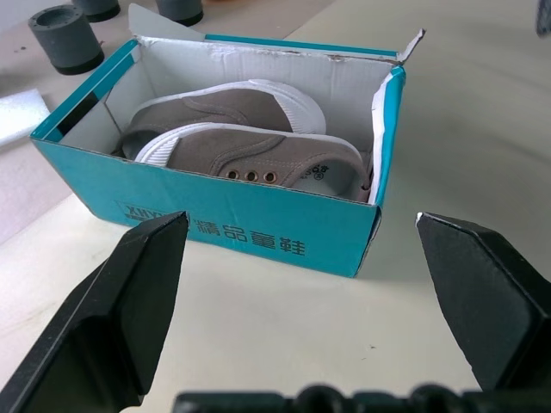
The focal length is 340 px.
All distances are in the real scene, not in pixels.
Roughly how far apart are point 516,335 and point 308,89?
228 millimetres

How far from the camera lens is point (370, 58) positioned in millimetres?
231

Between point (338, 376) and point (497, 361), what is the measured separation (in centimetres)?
14.3

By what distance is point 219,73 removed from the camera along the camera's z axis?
269mm

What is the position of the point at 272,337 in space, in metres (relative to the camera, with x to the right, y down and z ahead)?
(-0.001, 0.080, 0.207)

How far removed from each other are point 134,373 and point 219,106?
0.213 metres

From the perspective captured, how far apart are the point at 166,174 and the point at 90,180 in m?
0.067

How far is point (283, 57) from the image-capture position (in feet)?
0.804

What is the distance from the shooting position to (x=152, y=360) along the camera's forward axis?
0.240ft

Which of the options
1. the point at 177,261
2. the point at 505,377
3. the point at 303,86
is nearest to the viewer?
the point at 505,377

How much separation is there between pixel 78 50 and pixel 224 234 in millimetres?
309

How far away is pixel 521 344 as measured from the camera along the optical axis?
6.1 cm

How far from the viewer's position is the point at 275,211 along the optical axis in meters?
0.185

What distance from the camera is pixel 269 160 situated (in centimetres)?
21.4

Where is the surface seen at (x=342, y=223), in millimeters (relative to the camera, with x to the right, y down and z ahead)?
(35, 8, 176)

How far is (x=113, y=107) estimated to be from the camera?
0.831ft

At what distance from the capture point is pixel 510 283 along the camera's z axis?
6.5cm

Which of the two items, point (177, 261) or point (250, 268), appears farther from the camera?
point (250, 268)

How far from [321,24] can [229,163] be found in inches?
12.74

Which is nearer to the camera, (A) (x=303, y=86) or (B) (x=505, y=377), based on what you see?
(B) (x=505, y=377)

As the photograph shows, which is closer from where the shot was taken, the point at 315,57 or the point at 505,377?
the point at 505,377

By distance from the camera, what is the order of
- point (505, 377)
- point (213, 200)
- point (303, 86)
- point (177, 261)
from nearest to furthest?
point (505, 377), point (177, 261), point (213, 200), point (303, 86)

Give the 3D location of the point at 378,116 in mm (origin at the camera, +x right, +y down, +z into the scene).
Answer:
(66, -58, 213)
